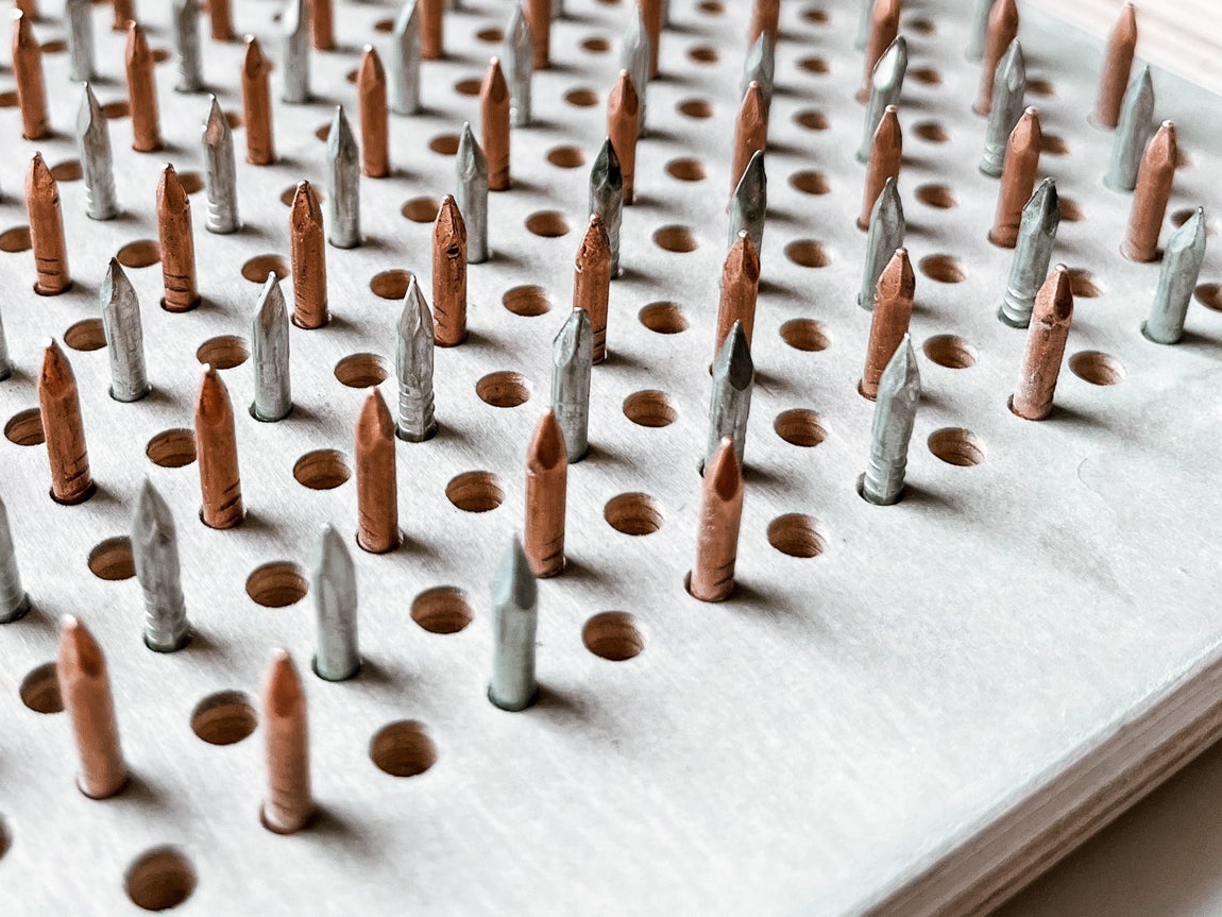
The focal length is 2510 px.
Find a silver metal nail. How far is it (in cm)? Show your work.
Location: (513, 630)
Opposite edges: (511, 709), (516, 540)
Size in the image = √((516 − 511)² + (709 − 540)²) = 169 px
True size ≈ 1.1 cm
Distance = focal length × true size ÷ size in the image = 2510 × 1.1 ÷ 169 = 16.3 cm
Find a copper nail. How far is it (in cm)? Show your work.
Location: (89, 712)
Opposite edges: (68, 613), (107, 798)
Size in the image = √((107 − 68)² + (798 − 613)²) = 189 px
True size ≈ 1.1 cm
Distance = focal length × true size ÷ size in the image = 2510 × 1.1 ÷ 189 = 14.6 cm
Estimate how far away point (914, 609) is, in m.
0.168
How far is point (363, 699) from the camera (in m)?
0.162
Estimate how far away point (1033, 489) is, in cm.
17.8
